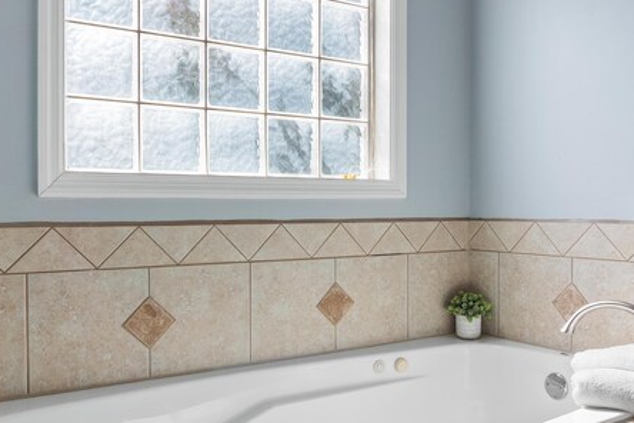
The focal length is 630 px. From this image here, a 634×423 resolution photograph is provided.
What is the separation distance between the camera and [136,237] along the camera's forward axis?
1.95m

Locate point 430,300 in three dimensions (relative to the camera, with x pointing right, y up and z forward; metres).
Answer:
(0.48, -0.37, 2.64)

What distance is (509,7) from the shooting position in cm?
258

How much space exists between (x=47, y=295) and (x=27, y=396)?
11.2 inches

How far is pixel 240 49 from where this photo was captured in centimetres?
225

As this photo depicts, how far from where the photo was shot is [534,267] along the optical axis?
249cm

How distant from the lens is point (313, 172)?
7.97 feet

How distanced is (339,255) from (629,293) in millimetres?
1022

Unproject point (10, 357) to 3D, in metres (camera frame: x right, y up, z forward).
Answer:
(-0.85, -0.41, 1.78)

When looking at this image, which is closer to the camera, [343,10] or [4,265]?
[4,265]

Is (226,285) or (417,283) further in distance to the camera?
(417,283)

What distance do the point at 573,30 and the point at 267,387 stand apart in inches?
67.2

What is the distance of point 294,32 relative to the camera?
2.39 m

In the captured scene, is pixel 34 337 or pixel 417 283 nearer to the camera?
pixel 34 337

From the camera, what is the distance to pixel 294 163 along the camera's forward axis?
2.38 m

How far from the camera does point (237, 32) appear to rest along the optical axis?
2.25m

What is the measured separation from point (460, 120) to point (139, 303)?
156cm

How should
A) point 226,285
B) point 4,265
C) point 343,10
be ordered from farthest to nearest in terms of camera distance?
1. point 343,10
2. point 226,285
3. point 4,265

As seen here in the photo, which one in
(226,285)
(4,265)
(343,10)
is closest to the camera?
(4,265)

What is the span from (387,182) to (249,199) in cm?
61

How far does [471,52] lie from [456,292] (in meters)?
1.05

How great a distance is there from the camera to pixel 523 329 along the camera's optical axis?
2.54m

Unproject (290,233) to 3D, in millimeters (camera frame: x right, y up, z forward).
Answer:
(-94, -78, 2249)
